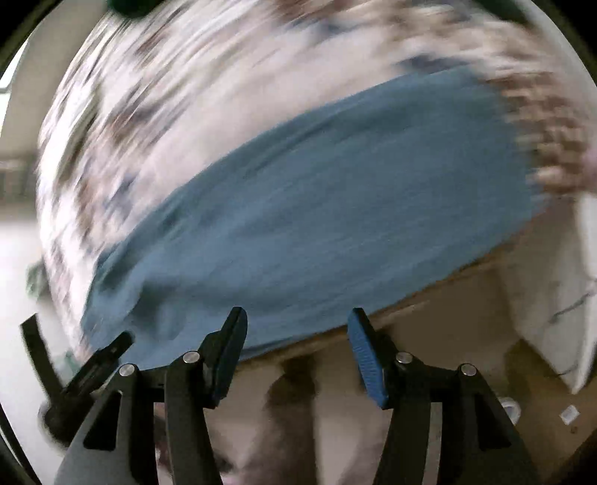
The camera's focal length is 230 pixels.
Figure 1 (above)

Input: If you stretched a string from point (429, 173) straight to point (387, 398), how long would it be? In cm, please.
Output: 17.7 centimeters.
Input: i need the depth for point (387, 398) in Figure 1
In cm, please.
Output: 6.2 centimeters.
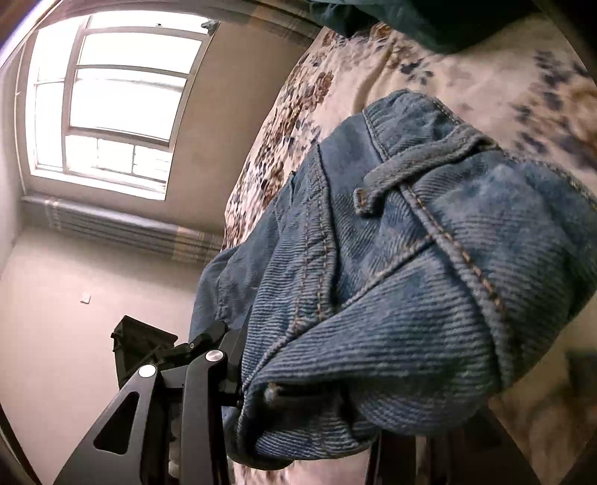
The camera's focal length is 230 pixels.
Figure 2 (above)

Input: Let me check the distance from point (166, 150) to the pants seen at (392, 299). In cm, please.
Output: 215.2 centimeters.
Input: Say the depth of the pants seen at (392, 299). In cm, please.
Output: 5.7 centimeters.
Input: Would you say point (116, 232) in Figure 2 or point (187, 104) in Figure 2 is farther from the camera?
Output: Point (116, 232) in Figure 2.
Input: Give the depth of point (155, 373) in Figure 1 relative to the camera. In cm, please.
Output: 6.8 centimeters.
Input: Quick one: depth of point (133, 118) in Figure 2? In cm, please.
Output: 132.0 centimeters.
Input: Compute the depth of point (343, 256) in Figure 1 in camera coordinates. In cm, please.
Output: 19.1 centimeters.
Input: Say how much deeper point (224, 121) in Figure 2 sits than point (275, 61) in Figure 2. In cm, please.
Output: 29.4 centimeters.
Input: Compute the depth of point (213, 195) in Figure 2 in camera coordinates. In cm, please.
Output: 184.9 centimeters.
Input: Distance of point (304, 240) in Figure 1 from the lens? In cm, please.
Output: 19.6 centimeters.
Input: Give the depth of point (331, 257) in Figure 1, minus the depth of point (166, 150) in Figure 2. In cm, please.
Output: -143.1 centimeters.
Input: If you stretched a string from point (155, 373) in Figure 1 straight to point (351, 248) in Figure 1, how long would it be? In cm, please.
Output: 16.8 centimeters.
